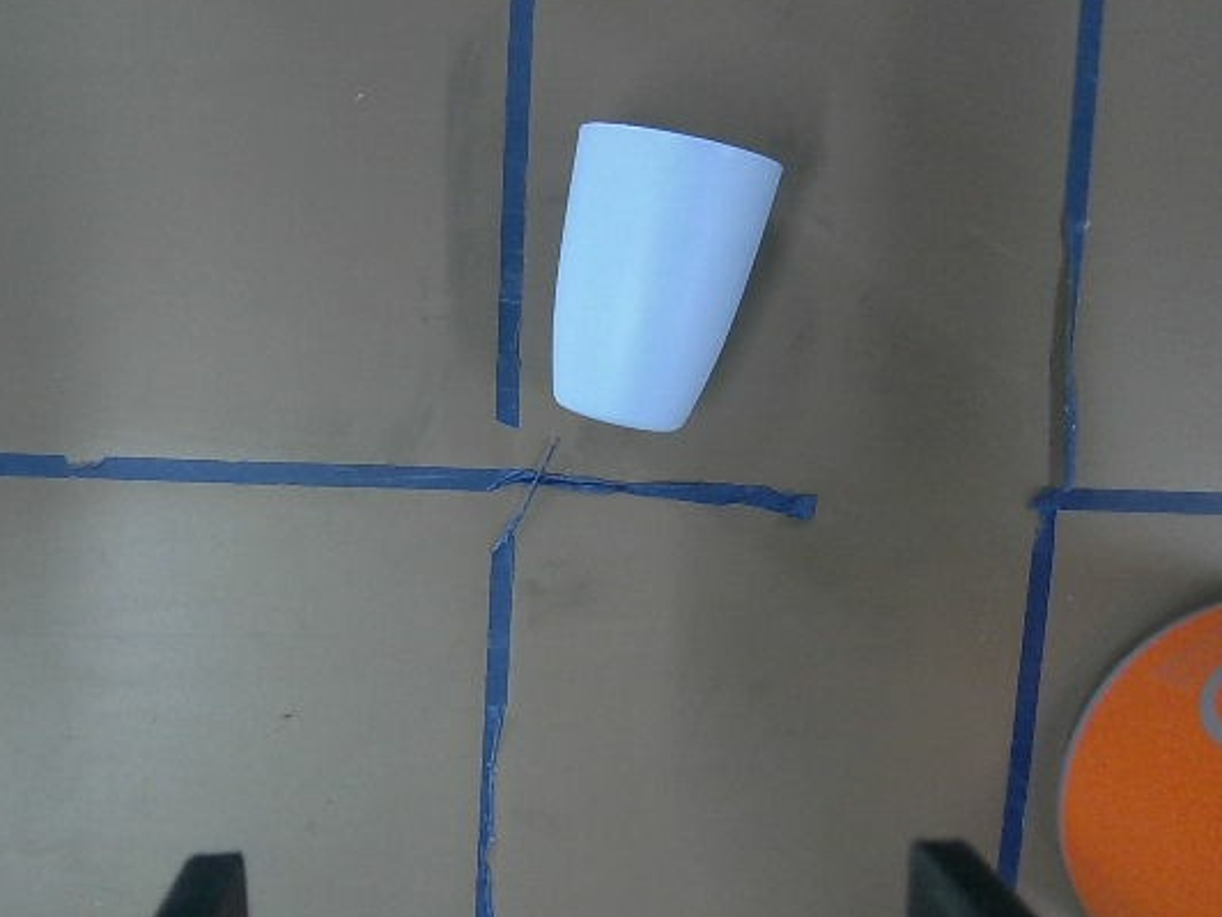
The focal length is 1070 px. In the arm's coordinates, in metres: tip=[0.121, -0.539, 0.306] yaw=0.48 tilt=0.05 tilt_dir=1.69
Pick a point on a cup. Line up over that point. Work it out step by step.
Cup: pixel (667, 207)
Where the gripper would land: (514, 576)
Gap right in the image ≈ 0.056 m
Gap up in the image ≈ 0.143 m
Image right, in the arm's axes = (cos(yaw), sin(yaw)) = (cos(0.48), sin(0.48)) = (0.887, 0.462)
Image up, in the arm's axes = (-sin(yaw), cos(yaw)) = (-0.462, 0.887)
Move = gap right × image right + gap up × image up = 0.056 × (0.887, 0.462) + 0.143 × (-0.462, 0.887) = (-0.016, 0.153) m
Goal = tip + move = (0.121, -0.539) + (-0.016, 0.153) = (0.105, -0.386) m
Distance to move = √((-0.016)² + 0.153²) = 0.154 m
Lined up already (within 0.02 m)? 0.154 ≥ 0.02, so no
